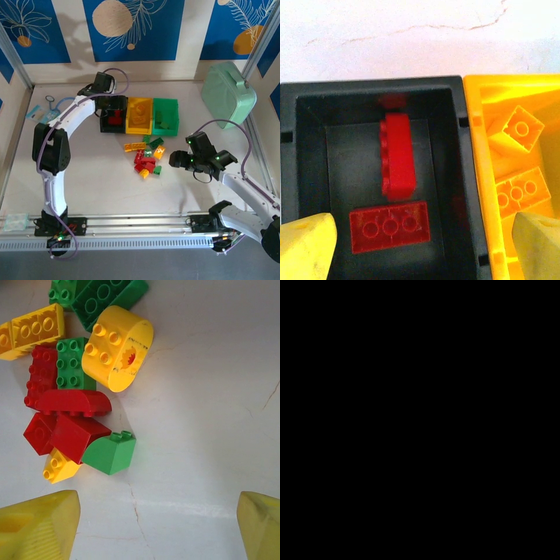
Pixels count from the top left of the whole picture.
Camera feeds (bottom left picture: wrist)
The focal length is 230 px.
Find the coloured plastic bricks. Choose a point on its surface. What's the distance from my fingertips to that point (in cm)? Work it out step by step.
Where the fingertips would meet: pixel (159, 501), depth ≈ 9.4 cm
Coloured plastic bricks: pixel (72, 402), depth ≈ 19.8 cm
Forward = object depth - fingertip depth = 19.8 - 9.4 = 10.4 cm
Right of the fingertips ≈ -7.3 cm
Down from the fingertips ≈ -4.9 cm
Total distance = √(forward² + right² + down²) = √(10.4² + (-7.3)² + (-4.9)²) = 13.6 cm
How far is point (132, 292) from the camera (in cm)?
18.7
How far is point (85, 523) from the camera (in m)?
0.24
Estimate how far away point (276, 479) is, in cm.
16.6
